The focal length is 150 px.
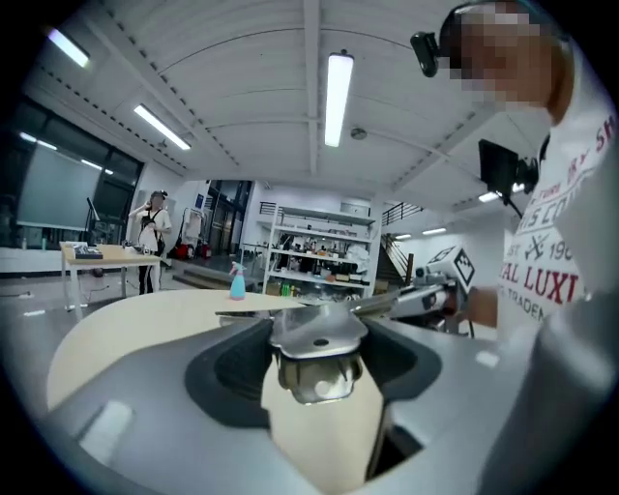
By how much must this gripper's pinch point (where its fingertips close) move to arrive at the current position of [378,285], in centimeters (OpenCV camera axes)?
(158.7, 86.0, 311.8)

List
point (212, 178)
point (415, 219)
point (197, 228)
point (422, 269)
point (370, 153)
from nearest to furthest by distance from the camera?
point (422, 269) < point (370, 153) < point (212, 178) < point (197, 228) < point (415, 219)

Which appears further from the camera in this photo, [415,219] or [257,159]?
[415,219]

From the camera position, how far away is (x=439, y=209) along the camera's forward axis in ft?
9.953

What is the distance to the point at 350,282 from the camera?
2.582m

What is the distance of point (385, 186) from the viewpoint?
9.834 feet

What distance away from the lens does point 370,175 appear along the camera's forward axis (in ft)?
9.347

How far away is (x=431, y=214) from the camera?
4241mm

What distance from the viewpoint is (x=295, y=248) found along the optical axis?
8.885 ft

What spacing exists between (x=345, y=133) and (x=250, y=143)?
1.651 meters

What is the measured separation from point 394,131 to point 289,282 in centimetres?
307.1

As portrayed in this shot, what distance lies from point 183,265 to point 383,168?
201.35 inches

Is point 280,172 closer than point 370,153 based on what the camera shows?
No

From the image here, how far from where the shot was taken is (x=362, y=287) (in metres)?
2.541

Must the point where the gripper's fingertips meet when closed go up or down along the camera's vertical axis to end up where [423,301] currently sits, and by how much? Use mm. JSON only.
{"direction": "down", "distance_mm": 33}

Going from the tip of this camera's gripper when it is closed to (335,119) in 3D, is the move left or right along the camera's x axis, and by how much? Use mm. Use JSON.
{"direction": "right", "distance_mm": 247}

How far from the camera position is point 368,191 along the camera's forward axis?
305.7cm

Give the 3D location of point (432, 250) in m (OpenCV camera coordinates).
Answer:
(4.324, 0.128, 4.331)

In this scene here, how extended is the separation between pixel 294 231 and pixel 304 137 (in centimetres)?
160.0

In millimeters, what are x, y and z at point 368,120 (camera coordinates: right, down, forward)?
(751, -1662, 1477)

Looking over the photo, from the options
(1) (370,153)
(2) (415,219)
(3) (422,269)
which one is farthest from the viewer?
(2) (415,219)

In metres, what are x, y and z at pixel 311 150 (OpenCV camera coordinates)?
(0.008, -1.542, 2.068)

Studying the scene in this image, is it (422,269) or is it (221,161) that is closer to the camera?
(422,269)

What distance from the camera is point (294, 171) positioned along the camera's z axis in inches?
120.92

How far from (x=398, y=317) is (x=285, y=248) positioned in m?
2.580

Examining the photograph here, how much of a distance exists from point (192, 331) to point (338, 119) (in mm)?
2012

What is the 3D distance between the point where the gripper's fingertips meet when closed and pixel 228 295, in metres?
0.868
